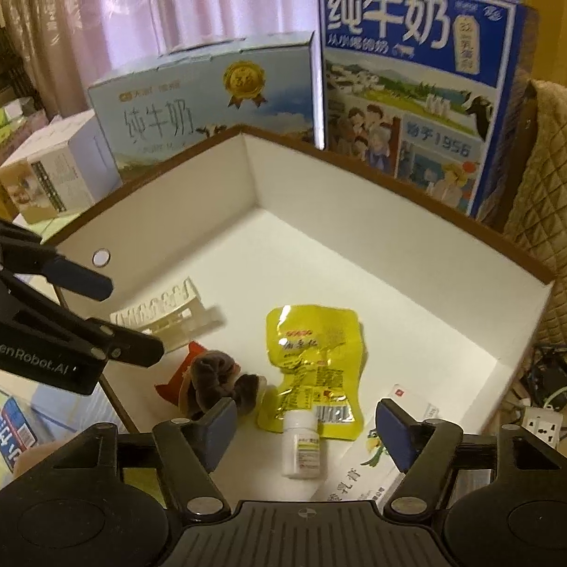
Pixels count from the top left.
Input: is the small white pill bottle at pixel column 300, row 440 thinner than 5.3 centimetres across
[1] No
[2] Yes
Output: [2] Yes
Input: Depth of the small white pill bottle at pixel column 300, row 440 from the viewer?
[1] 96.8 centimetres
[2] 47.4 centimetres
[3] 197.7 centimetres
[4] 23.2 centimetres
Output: [4] 23.2 centimetres
